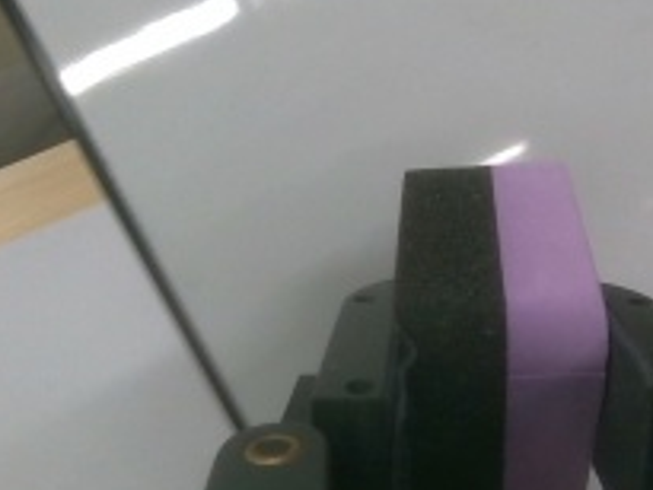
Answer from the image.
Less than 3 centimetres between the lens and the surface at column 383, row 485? No
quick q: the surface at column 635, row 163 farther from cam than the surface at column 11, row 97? No
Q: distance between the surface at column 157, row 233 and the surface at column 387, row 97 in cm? About 6.3 centimetres
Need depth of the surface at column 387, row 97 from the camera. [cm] About 17.1 centimetres
